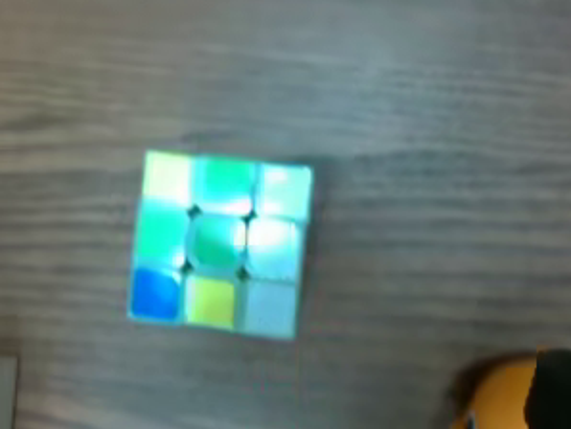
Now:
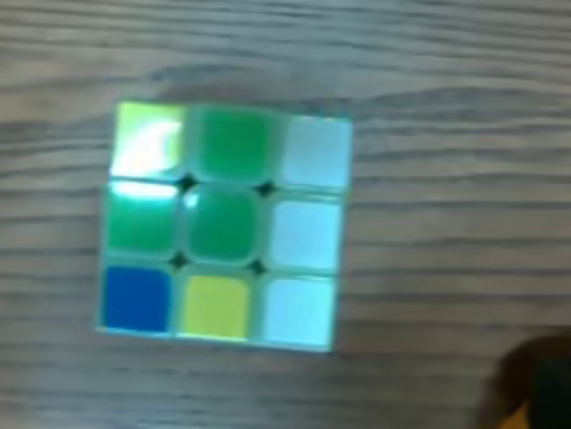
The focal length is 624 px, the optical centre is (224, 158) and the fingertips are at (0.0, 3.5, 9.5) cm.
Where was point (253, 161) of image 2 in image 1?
[242, 198]
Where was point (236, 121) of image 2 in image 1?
[230, 168]
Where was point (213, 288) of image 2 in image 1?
[210, 288]
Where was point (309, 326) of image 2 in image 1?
[278, 319]
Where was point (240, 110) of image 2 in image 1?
[235, 160]
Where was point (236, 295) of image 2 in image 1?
[226, 295]
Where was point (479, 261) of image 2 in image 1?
[440, 290]
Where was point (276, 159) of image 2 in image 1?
[259, 197]
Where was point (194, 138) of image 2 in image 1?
[199, 180]
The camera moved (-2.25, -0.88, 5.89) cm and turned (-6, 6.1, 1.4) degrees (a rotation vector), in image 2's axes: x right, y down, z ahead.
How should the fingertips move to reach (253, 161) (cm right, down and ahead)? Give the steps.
In image 1: (242, 198)
Lens distortion: small
Corrected for the turn = (242, 198) rotated by (6, -6.1, -1.4) degrees = (176, 133)
Shift in x = 176 - 253 = -77 px
Pixels from centre = 176 - 224 = -48 px
Depth = (focal length * move right - pixels from centre * move ahead) / shift = (624 * (-2.25) - (-48) * 5.89) / (-77) = (-1404 - (-282.72)) / (-77) = -1121.28 / (-77) = 14.6 cm
Right of the camera = (x - centre x) * depth / focal length = (253 - 224) * 14.6 / 624 = 0.7 cm
Down from the camera = (y - centre y) * depth / focal length = (161 - 158) * 14.6 / 624 = 0.1 cm
Offset = (right, down, depth) - fingertips = (0.7, 0.1, 14.6) - (0.0, 3.5, 9.5) = (0.7, -3.4, 5.1) cm
Would closing now pinch that exact spot? no
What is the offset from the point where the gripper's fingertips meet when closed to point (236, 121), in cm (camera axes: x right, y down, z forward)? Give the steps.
In image 1: (230, 168)
Lens distortion: small
Corrected for the turn = (230, 168) rotated by (6, -6.1, -1.4) degrees = (163, 103)
Shift in x = 163 - 236 = -73 px
Pixels from centre = 163 - 224 = -61 px
Depth = (focal length * move right - pixels from centre * move ahead) / shift = (624 * (-2.25) - (-61) * 5.89) / (-73) = (-1404 - (-359.29)) / (-73) = -1044.71 / (-73) = 14.3 cm
Right of the camera = (x - centre x) * depth / focal length = (236 - 224) * 14.3 / 624 = 0.3 cm
Down from the camera = (y - centre y) * depth / focal length = (121 - 158) * 14.3 / 624 = -0.8 cm
Offset = (right, down, depth) - fingertips = (0.3, -0.8, 14.3) - (0.0, 3.5, 9.5) = (0.3, -4.3, 4.8) cm
Would closing now pinch that exact spot? no
